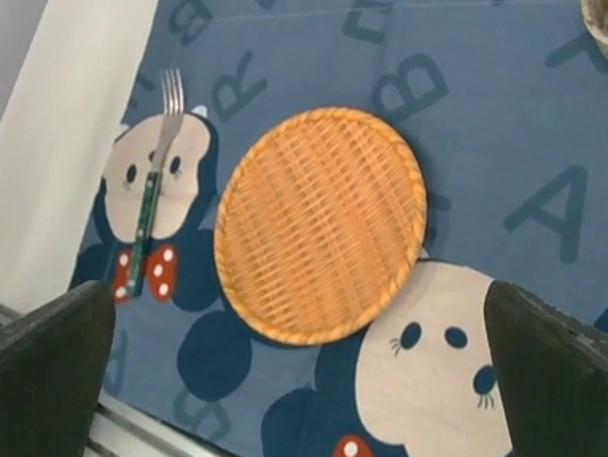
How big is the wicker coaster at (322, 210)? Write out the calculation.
Real span ~ 17.8 cm
Opposite edges: (320, 109), (320, 343)
Span in pixels = 343 - 109 = 234 px
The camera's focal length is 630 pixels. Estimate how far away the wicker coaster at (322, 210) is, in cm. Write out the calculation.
Distance = focal length * real span / span in pixels = 630 * 17.8 / 234 = 47.9 cm
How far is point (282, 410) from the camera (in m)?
0.451
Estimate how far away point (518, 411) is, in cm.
12.8
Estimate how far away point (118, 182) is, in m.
0.611
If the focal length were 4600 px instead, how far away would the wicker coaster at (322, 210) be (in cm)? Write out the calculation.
Distance = focal length * real span / span in pixels = 4600 * 17.8 / 234 = 349.9 cm
